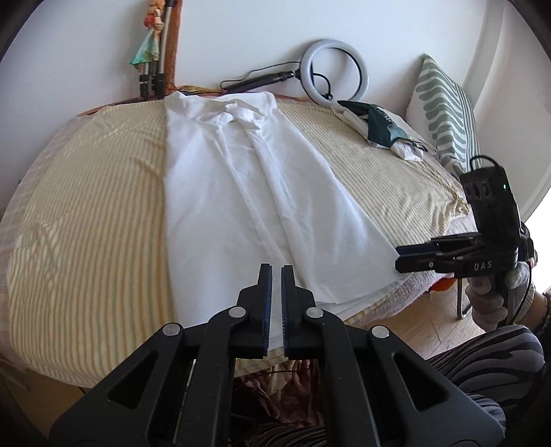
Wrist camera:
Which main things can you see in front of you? I can see a white garment on a woven mat, a grey ring, a dark green cloth, a striped pillow and a black robotic hand.
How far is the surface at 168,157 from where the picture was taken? 24.8 cm
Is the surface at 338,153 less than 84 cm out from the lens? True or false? true
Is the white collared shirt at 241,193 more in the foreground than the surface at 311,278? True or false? false
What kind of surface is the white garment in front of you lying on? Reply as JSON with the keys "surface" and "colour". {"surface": "woven mat", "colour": "beige"}
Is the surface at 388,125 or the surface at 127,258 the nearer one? the surface at 127,258
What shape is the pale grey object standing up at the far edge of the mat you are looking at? A round ring
